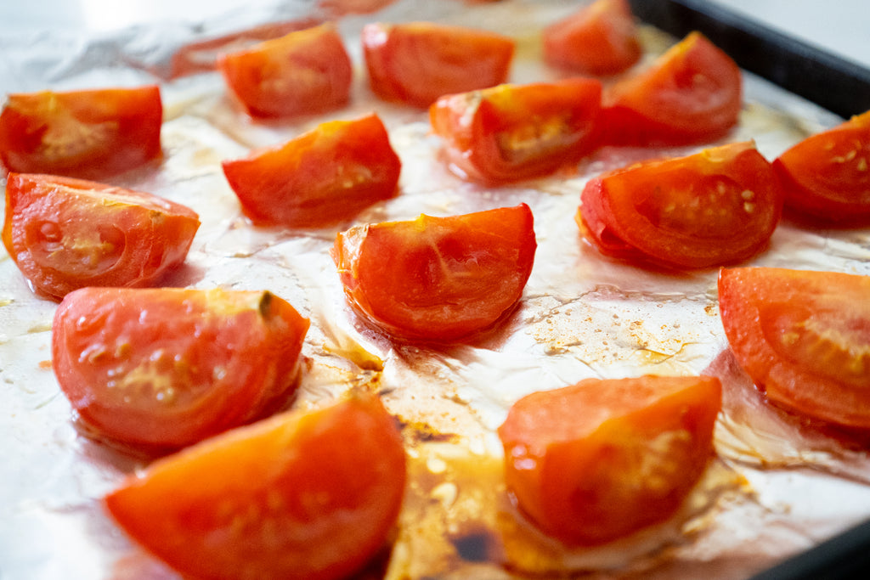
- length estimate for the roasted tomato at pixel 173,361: 2.0 inches.
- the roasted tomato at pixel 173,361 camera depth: 8.9 inches.
